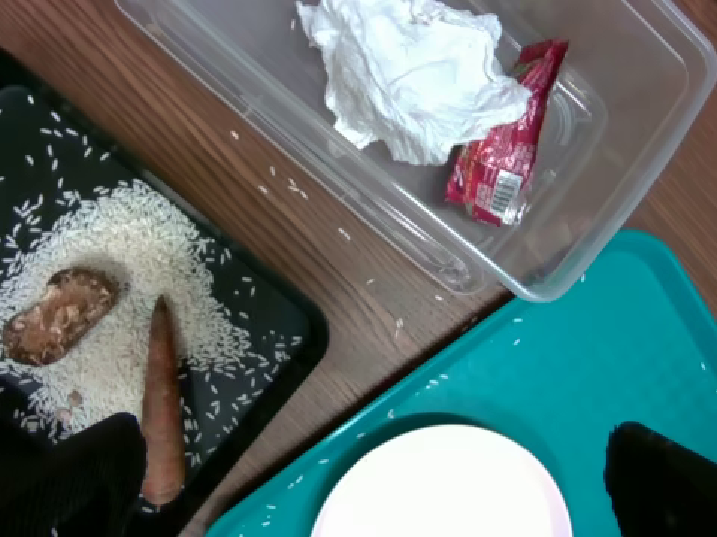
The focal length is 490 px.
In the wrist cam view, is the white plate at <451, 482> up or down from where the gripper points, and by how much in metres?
Down: 0.211m
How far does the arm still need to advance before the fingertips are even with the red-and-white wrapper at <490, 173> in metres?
0.259m
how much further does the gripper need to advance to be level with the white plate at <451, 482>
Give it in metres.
0.169m
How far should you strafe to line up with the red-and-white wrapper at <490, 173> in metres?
Right: 0.077m
